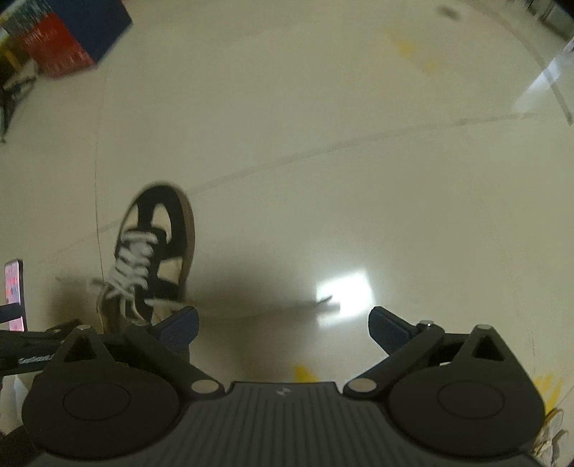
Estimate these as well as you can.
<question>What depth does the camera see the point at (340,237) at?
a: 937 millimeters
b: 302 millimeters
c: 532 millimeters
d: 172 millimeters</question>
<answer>b</answer>
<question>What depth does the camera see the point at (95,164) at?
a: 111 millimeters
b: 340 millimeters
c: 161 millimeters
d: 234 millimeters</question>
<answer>b</answer>
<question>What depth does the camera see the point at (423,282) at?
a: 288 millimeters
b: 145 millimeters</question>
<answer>a</answer>
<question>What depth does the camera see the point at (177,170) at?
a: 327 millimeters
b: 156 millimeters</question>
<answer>a</answer>
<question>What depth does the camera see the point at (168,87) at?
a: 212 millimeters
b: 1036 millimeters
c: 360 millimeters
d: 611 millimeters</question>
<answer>c</answer>
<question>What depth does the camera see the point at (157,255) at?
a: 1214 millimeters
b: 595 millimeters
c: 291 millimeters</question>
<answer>c</answer>
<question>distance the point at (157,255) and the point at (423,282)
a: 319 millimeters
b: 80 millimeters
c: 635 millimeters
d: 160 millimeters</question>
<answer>a</answer>
